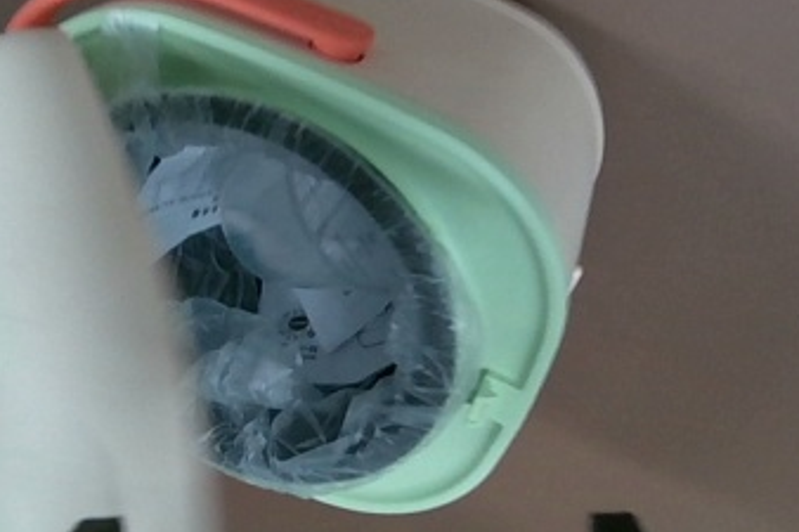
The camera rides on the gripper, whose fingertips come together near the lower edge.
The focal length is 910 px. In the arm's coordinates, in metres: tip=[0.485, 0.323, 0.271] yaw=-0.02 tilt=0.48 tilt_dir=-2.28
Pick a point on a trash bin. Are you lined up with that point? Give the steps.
Trash bin: at (369, 204)
Spot straight below the gripper: (526, 191)
Gap right in the picture ≈ -0.043 m
Gap up in the picture ≈ -0.004 m
Picture right, in the arm's axes = (cos(yaw), sin(yaw)) = (cos(-0.02), sin(-0.02)) = (1.000, -0.020)
Picture up, in the arm's axes = (-sin(yaw), cos(yaw)) = (0.020, 1.000)
Move = gap right × picture right + gap up × picture up = -0.043 × (1.000, -0.020) + (-0.004) × (0.020, 1.000) = (-0.043, -0.003) m
Target = tip + move = (0.485, 0.323) + (-0.043, -0.003) = (0.442, 0.320) m
Length of the move = √((-0.043)² + (-0.003)²) = 0.043 m
Lined up (within 0.02 m)? 0.043 ≥ 0.02, so no
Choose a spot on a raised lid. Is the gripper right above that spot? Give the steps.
Raised lid: at (60, 346)
Spot straight below the gripper: (526, 191)
Gap right in the picture ≈ -0.090 m
Gap up in the picture ≈ -0.008 m
Picture right, in the arm's axes = (cos(yaw), sin(yaw)) = (cos(-0.02), sin(-0.02)) = (1.000, -0.020)
Picture up, in the arm's axes = (-sin(yaw), cos(yaw)) = (0.020, 1.000)
Move = gap right × picture right + gap up × picture up = -0.090 × (1.000, -0.020) + (-0.008) × (0.020, 1.000) = (-0.090, -0.006) m
Target = tip + move = (0.485, 0.323) + (-0.090, -0.006) = (0.395, 0.317) m
Length of the move = √((-0.090)² + (-0.006)²) = 0.090 m
Lined up (within 0.02 m)? 0.090 ≥ 0.02, so no
